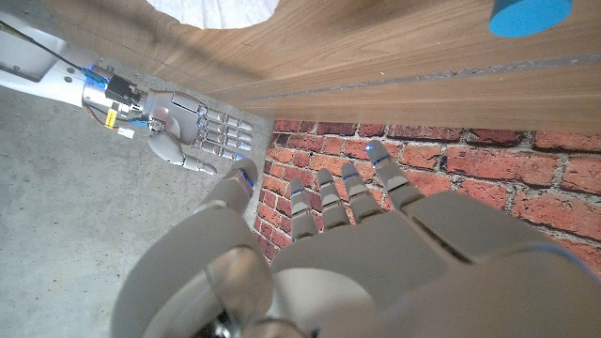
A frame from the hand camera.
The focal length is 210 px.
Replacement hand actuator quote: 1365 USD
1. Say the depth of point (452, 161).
49.6 cm.
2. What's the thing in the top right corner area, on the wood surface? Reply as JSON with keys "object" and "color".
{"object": "round, cylinder-like item", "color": "blue"}
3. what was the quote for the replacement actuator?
1365 USD
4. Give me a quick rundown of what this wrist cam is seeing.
A grey robot hand fills the foreground, with a second robot hand and its wired wrist over at the left. A wood-look surface runs across the top with a blue object and something white on it. Behind the hands there's a red brick-pattern surface and plain grey floor or wall.
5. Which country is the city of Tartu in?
Tartu is in Estonia.
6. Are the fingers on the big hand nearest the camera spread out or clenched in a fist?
Spread out, not clenched
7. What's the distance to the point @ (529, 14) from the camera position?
14.3 cm.
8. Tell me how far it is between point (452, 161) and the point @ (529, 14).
41.8 cm.
